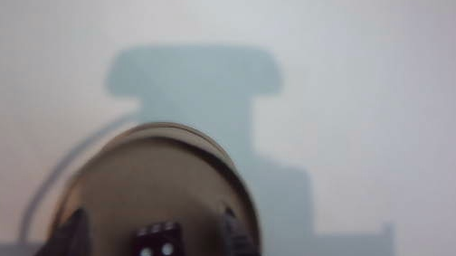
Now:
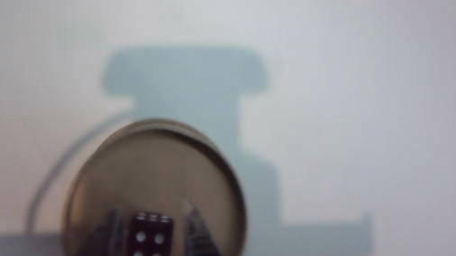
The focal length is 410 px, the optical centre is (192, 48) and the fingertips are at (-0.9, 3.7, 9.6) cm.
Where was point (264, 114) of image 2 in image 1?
[278, 118]
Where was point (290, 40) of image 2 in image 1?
[305, 41]
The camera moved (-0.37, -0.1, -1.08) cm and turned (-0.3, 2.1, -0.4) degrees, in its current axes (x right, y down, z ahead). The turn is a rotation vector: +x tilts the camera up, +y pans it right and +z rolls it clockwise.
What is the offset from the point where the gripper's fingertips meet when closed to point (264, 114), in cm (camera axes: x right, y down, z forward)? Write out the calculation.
Match in image 1: (278, 118)
Lens distortion: small
Corrected for the turn = (278, 118) rotated by (0.3, -2.1, 0.4) degrees = (262, 116)
Disparity in x = 262 - 264 = -2 px, too small to triangulate
Depth by eye ≈ 22.3 cm
Right of the camera = (x - centre x) × depth / focal length = (264 - 192) × 22.3 / 410 = 3.9 cm
Down from the camera = (y - centre y) × depth / focal length = (114 - 48) × 22.3 / 410 = 3.6 cm
Offset = (right, down, depth) - fingertips = (3.9, 3.6, 22.3) - (-0.9, 3.7, 9.6) = (4.8, -0.1, 12.7) cm
Would closing now pinch that exact spot? no
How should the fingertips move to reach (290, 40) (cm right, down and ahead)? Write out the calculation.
Match in image 1: (305, 41)
Lens distortion: small
Corrected for the turn = (305, 41) rotated by (0.3, -2.1, 0.4) degrees = (289, 40)
Disparity in x = 289 - 290 = -1 px, too small to triangulate
Depth by eye ≈ 23.4 cm
Right of the camera = (x - centre x) × depth / focal length = (290 - 192) × 23.4 / 410 = 5.6 cm
Down from the camera = (y - centre y) × depth / focal length = (40 - 48) × 23.4 / 410 = -0.5 cm
Offset = (right, down, depth) - fingertips = (5.6, -0.5, 23.4) - (-0.9, 3.7, 9.6) = (6.5, -4.2, 13.8) cm
Would closing now pinch that exact spot? no
